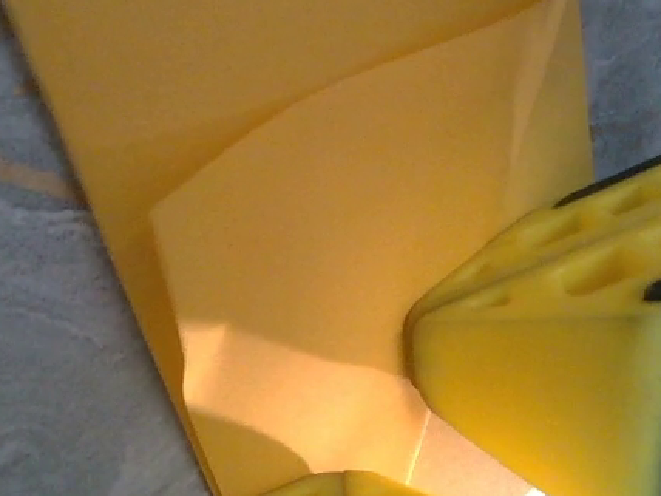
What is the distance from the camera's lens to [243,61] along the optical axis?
0.237ft

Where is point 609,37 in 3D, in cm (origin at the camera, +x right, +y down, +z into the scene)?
(5.7, -4.3, 12.4)

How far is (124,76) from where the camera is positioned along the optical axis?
64 millimetres

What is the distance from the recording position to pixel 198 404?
0.07 metres

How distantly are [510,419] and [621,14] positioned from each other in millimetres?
91

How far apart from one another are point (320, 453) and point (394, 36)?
6.1cm

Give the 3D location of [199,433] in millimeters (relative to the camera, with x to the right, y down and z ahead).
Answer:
(-16, 23, 74)

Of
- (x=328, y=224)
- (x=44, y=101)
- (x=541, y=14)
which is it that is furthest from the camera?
(x=541, y=14)

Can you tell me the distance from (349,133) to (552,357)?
39mm

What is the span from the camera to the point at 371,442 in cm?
9.4

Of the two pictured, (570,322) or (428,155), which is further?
(428,155)

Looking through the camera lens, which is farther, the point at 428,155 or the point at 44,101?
the point at 428,155

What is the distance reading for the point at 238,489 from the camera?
0.08 meters

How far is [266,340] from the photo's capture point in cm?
7.9

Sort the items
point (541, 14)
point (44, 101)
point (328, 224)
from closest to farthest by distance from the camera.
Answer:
1. point (44, 101)
2. point (328, 224)
3. point (541, 14)

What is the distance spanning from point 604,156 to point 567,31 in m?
0.03

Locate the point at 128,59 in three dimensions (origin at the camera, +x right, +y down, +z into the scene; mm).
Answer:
(-21, -20, 64)

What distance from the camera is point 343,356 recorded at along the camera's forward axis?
0.09m

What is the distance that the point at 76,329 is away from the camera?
0.06m

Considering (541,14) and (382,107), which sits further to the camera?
(541,14)

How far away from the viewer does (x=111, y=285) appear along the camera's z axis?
0.217 feet

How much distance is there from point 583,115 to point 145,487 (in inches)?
4.06
